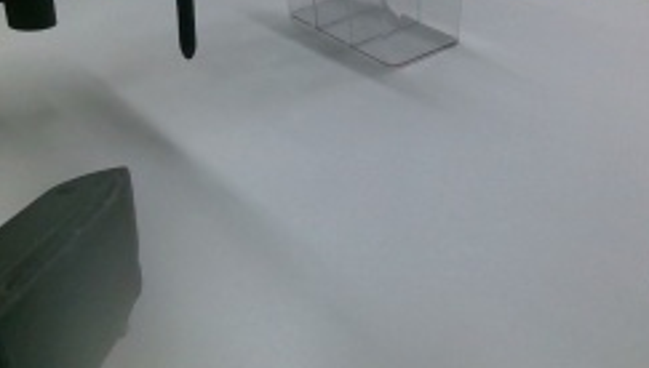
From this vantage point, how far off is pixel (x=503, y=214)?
23.5 cm
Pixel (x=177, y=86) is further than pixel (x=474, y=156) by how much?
8.9 cm
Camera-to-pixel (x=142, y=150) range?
30.4 cm
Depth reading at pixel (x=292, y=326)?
20.4 cm
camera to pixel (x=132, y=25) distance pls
44.6 cm
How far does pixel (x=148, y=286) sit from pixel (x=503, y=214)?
14.3 cm
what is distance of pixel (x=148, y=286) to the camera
22.7 cm
